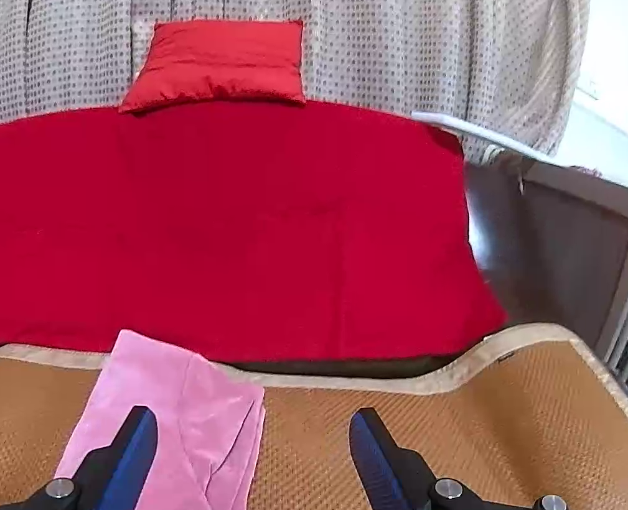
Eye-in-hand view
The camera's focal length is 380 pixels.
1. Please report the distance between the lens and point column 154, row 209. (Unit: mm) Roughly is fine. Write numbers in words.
Six hundred eighty-one millimetres.
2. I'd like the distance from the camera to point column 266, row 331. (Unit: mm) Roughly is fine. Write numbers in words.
Six hundred thirty-eight millimetres.
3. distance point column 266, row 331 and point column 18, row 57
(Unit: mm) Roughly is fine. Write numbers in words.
One thousand nine millimetres.
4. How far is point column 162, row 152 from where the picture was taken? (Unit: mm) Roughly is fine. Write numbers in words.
Seven hundred five millimetres.
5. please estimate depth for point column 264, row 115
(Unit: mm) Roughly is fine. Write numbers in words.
Seven hundred thirty-nine millimetres.
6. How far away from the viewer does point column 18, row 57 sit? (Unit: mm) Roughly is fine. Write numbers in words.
Seven hundred twenty-six millimetres.
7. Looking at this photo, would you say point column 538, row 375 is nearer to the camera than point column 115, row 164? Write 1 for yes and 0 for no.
1
